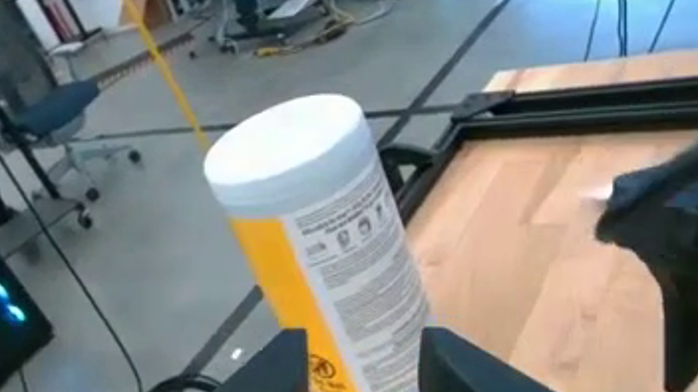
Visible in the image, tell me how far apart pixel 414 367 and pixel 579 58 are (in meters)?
2.740

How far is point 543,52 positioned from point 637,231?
2.985 m

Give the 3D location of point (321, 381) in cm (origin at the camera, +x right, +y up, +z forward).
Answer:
(-2.0, -13.2, 45.2)

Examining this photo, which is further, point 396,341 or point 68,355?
point 68,355

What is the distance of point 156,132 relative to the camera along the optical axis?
411.5 cm

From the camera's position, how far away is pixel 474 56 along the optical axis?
11.014ft

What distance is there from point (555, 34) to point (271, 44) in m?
2.219

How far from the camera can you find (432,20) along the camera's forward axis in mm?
4036

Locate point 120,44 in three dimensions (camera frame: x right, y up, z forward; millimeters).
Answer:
(-2190, 1441, 6087)

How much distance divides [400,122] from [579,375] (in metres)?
2.595

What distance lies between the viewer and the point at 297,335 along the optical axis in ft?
0.326

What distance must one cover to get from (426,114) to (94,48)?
4426 millimetres

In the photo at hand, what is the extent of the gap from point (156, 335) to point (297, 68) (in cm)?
237.8

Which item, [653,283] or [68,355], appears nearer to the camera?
[653,283]

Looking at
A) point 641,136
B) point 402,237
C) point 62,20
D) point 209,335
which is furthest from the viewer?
point 62,20

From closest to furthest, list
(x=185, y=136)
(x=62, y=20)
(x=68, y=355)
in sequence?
(x=68, y=355) → (x=185, y=136) → (x=62, y=20)

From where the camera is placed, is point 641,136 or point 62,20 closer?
point 641,136

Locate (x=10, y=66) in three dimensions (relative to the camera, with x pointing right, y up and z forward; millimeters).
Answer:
(-1782, 682, 3298)

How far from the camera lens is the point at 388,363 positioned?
1.422ft

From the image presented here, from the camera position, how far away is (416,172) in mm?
717

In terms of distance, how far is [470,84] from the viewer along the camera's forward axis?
3.094 metres

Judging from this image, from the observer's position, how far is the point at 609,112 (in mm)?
688

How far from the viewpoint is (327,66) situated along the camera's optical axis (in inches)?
157.71
